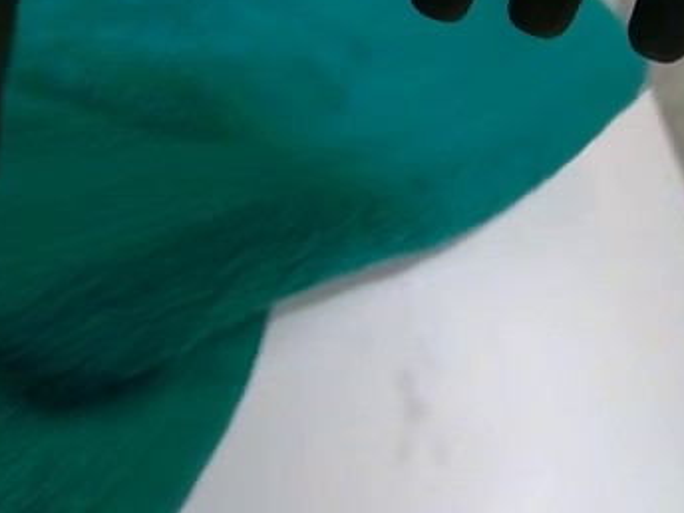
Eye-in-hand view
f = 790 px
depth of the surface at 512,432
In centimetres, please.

Approximately 31.3 centimetres.

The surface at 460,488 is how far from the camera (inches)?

Approximately 11.1 inches.

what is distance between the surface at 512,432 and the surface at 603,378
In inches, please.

Approximately 3.6 inches.

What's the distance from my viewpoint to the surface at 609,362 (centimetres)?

Approximately 39.4 centimetres.

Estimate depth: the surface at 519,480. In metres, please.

Approximately 0.307 metres.

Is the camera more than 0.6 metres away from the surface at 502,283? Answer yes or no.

No.

